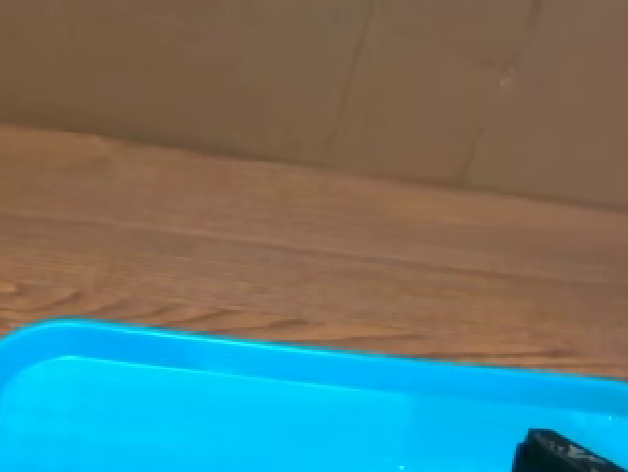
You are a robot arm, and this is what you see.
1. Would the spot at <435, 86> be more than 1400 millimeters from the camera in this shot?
no
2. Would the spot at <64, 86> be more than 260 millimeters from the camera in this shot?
yes
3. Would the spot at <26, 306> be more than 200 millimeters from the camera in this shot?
yes
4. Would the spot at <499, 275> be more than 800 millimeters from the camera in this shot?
no
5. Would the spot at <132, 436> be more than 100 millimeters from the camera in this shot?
yes
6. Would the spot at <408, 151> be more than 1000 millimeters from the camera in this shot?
no
